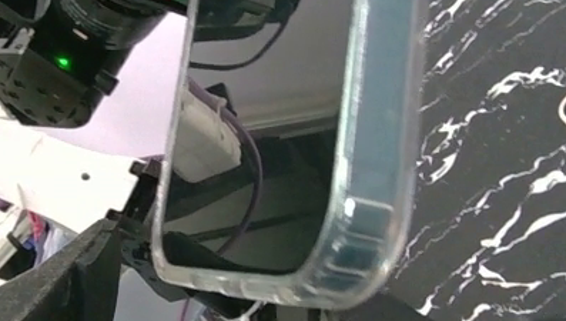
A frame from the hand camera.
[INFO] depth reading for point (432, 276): 40.1 cm.
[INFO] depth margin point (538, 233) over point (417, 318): 27.5 cm.
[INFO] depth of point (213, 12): 12.7 cm.
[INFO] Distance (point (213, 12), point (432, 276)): 31.3 cm.
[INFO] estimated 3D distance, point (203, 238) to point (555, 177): 32.0 cm.
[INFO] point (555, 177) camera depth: 37.6 cm.
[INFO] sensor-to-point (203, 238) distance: 10.6 cm.
